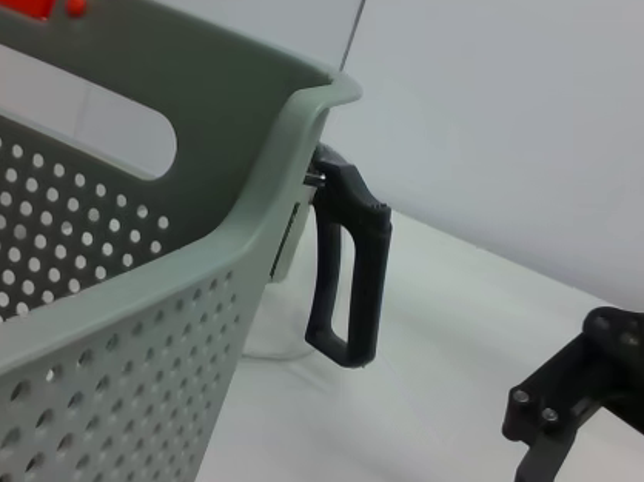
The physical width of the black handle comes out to 39 millimetres.
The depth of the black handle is 489 millimetres.
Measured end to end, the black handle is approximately 109 millimetres.
